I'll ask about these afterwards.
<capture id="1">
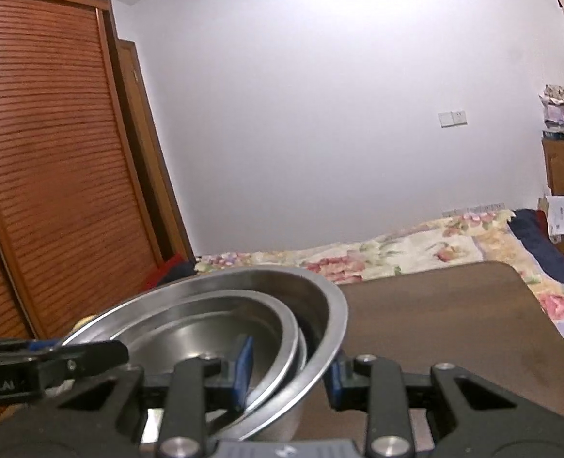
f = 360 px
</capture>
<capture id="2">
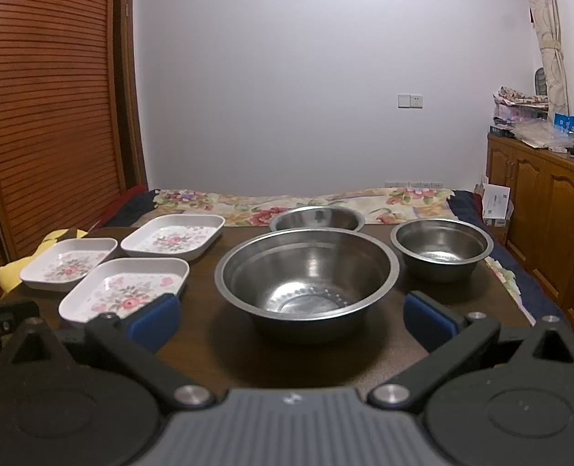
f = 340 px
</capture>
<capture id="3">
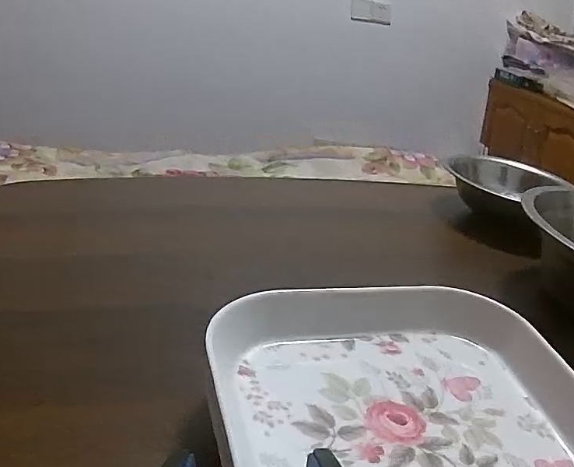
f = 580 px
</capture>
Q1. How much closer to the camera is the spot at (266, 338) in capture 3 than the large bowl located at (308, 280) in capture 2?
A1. 14.3 cm.

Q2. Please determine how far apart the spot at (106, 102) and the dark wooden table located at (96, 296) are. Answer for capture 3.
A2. 196.3 cm.

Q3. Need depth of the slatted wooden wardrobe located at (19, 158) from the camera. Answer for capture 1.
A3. 88.4 cm.

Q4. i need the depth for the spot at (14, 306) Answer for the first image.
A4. 81.6 cm.

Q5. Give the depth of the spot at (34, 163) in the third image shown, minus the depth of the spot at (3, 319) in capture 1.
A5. 53.4 cm.

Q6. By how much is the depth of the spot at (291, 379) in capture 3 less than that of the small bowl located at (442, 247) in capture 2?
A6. 20.5 cm.

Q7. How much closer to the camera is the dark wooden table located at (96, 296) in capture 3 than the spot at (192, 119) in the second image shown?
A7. 195.1 cm.

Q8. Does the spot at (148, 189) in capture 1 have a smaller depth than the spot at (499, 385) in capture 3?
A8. Nope.

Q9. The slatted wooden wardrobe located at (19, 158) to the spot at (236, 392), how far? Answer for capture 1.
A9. 116.5 cm.

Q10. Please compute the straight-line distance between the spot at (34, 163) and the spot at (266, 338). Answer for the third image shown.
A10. 123.9 cm.

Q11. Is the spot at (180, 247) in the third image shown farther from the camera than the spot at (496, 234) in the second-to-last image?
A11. Nope.

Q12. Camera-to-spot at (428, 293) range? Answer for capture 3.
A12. 26.1 cm.

